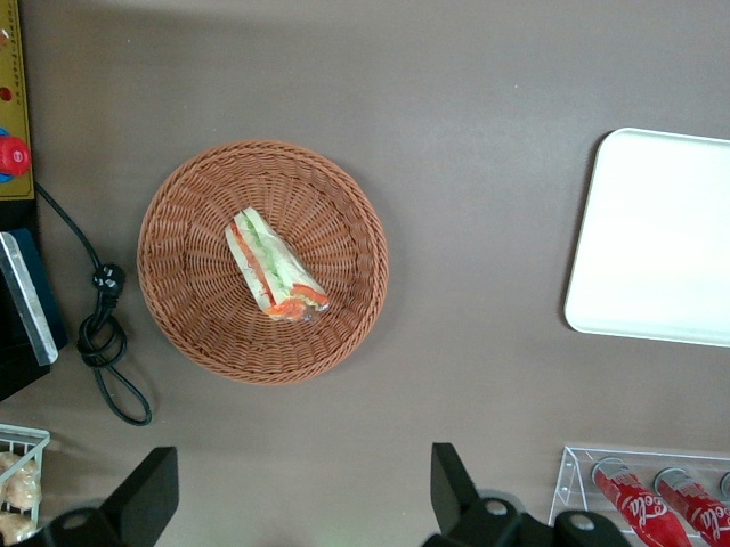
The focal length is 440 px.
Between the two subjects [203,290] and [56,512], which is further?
[56,512]

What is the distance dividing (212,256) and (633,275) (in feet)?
1.800

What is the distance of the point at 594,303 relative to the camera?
1.924ft

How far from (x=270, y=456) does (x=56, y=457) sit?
30.2 cm

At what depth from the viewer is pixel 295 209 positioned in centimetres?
55.0

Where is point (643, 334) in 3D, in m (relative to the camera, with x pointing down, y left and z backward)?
(0.075, -0.374, -0.597)

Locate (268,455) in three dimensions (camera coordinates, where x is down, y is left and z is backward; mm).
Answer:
(251, 142, -628)

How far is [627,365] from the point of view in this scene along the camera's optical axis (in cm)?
61.0

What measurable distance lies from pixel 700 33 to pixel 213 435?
2.640 feet

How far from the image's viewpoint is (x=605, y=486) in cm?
61.9

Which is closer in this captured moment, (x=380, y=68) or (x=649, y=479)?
(x=380, y=68)

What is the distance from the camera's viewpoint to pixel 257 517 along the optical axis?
64.8cm

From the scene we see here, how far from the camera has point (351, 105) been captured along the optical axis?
0.534m

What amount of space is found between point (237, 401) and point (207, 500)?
167 millimetres

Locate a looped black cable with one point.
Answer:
(105, 342)

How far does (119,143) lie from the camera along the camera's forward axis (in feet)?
1.763

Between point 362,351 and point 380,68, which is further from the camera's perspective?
point 362,351

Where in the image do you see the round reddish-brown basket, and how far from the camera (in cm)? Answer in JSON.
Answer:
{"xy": [194, 325], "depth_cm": 55.5}

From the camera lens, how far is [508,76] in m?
0.531
